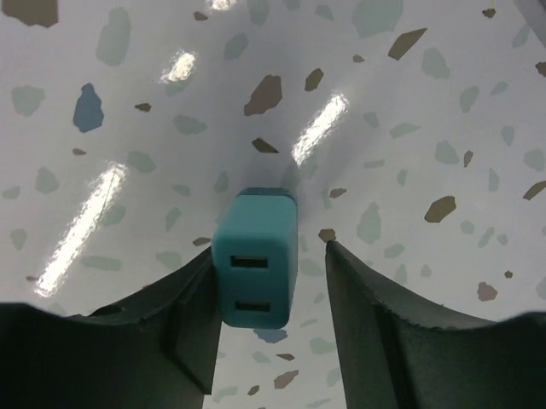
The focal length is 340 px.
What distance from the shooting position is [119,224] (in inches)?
6.28

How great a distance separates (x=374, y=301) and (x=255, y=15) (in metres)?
0.115

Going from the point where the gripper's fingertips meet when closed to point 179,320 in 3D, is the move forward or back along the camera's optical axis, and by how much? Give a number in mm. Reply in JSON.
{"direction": "back", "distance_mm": 71}

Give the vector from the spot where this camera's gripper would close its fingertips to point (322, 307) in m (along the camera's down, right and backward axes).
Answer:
(0.041, 0.027, -0.053)

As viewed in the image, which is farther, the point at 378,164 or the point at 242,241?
the point at 378,164

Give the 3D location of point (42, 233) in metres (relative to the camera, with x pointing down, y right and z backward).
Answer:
(0.011, -0.111, -0.156)

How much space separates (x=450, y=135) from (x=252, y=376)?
187 mm

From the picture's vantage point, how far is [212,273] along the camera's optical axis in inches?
4.50

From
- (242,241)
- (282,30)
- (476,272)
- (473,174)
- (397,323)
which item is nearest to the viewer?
(397,323)

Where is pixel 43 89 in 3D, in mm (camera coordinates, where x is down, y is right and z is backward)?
(-47, -93, -131)

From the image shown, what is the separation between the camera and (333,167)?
6.48 inches

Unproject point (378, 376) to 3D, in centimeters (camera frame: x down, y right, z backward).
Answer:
(3.6, 2.1, -7.2)

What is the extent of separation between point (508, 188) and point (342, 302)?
0.139m

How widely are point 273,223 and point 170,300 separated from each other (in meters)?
0.048

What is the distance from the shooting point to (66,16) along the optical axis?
0.400 feet

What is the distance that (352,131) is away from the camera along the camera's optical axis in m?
0.158

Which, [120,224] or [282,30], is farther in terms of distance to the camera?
[120,224]

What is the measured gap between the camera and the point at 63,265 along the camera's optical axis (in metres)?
0.164

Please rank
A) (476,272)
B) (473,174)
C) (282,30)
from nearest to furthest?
(282,30) < (473,174) < (476,272)

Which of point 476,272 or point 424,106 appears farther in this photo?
point 476,272

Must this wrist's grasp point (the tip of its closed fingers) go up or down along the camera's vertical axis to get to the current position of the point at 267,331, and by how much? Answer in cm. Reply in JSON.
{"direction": "down", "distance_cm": 5.7}

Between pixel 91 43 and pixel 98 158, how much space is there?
46mm

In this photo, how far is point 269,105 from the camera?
14.7 cm

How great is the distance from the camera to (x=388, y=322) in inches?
2.57

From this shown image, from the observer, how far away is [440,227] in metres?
0.191

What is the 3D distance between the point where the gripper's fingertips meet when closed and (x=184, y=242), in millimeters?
50

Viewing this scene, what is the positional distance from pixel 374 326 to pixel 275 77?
109 mm
